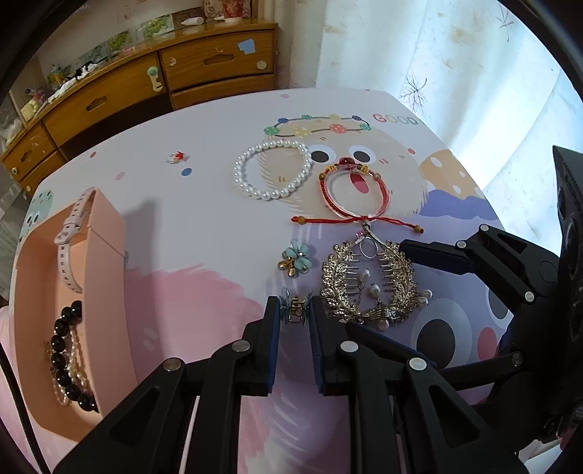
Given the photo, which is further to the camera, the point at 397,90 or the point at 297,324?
the point at 397,90

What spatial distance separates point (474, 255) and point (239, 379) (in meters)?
0.15

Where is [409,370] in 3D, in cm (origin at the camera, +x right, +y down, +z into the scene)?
(4.1, 4.3, 6.1)

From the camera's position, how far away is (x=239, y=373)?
0.07m

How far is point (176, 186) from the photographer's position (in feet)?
0.59

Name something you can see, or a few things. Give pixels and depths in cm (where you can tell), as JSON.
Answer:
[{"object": "small blue flower clip", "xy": [293, 305], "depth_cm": 13.7}, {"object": "pale watch strap", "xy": [71, 233]}, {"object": "black bead bracelet", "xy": [58, 361]}, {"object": "red cord bracelet", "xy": [355, 193]}, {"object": "white pearl bracelet", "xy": [272, 175]}, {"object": "white curtain", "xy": [437, 55]}]

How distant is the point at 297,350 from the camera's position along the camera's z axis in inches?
5.03

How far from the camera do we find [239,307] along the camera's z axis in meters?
0.14

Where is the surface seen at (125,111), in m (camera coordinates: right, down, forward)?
(-0.527, -0.434, 0.468)

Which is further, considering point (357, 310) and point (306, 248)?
point (306, 248)

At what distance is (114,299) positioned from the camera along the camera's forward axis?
11.8cm

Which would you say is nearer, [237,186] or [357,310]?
[357,310]

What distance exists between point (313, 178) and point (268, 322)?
0.14 metres

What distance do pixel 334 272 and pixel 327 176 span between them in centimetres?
8.7

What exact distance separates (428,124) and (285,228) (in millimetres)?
297

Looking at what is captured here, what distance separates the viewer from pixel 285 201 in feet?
0.58

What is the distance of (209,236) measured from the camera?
0.16 meters

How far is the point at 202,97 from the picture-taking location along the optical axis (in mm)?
551
